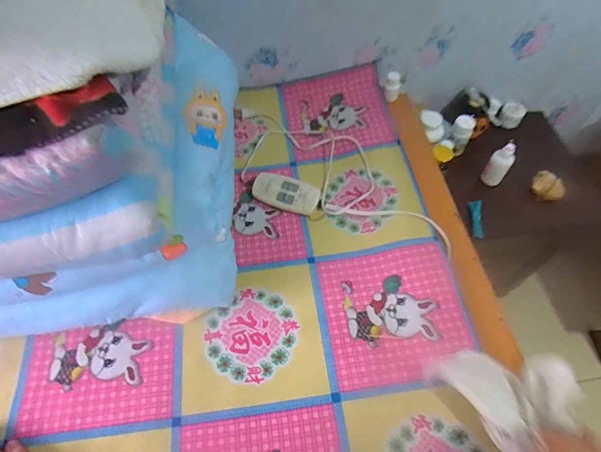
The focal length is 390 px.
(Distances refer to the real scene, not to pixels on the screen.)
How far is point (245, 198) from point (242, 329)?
24.7 centimetres

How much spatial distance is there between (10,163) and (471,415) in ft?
1.92

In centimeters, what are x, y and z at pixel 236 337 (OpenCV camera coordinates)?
(-9.6, 16.6, 57.6)

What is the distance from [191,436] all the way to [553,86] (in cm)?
105.3

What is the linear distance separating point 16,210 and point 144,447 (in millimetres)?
339

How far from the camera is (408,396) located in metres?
0.53

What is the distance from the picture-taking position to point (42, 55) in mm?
275

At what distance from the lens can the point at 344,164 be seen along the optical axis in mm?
733

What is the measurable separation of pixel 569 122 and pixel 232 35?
3.026 ft

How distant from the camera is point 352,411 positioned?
526 mm

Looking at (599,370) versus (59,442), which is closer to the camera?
(59,442)

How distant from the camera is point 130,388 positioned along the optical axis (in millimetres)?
536

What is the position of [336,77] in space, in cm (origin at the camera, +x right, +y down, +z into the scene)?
(7.6, -31.1, 81.1)

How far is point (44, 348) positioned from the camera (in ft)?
1.84

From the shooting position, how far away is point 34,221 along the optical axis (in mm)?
376

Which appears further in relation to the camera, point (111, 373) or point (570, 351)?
point (570, 351)

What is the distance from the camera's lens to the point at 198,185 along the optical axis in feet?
1.42

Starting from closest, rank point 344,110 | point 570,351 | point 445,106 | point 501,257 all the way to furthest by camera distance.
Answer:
1. point 344,110
2. point 445,106
3. point 501,257
4. point 570,351

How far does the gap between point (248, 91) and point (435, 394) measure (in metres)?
0.65

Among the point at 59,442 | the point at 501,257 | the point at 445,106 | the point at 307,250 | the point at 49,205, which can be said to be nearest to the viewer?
the point at 49,205

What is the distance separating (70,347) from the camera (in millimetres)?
564

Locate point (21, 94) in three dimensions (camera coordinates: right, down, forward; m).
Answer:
(-0.208, -0.098, 0.288)

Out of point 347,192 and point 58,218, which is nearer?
point 58,218
